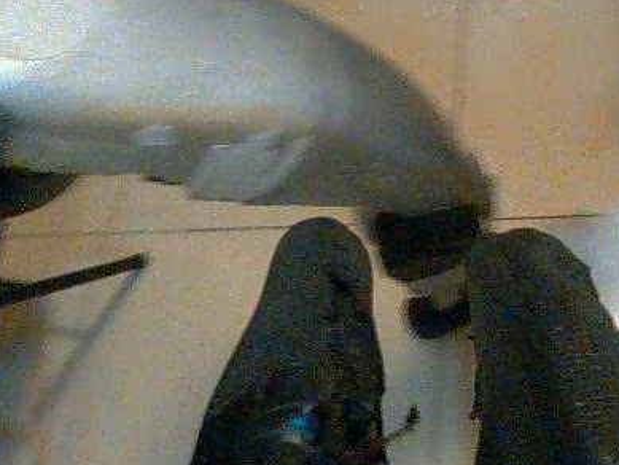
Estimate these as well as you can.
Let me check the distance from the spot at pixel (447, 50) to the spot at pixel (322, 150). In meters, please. 0.669 m.
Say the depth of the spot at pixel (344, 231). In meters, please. 0.096 m.
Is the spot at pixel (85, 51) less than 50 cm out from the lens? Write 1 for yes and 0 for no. 1
